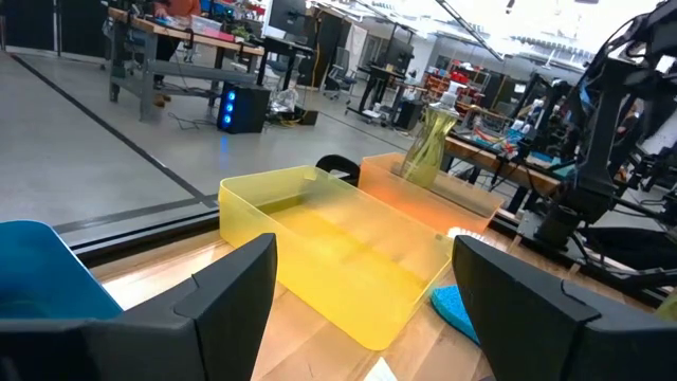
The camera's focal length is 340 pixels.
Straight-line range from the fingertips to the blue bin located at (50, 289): 26.9 cm.
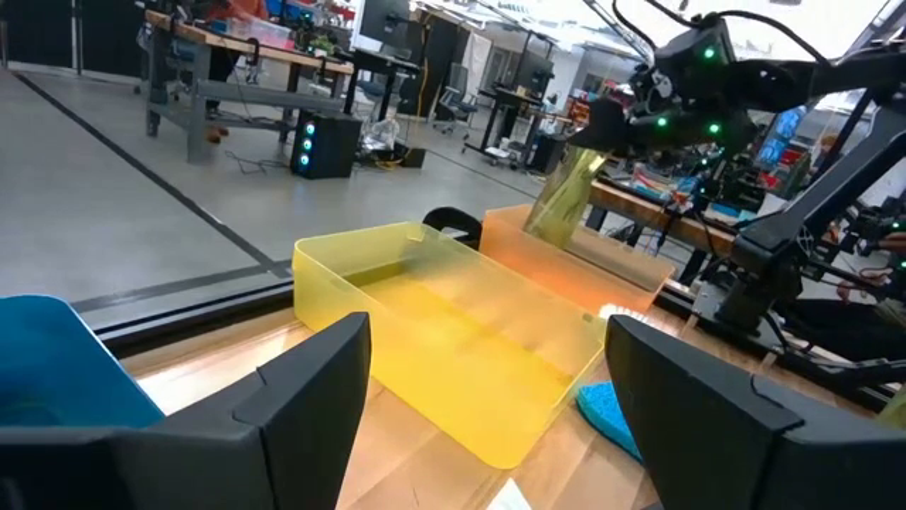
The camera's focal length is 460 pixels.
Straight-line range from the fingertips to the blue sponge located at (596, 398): 32.8 cm.
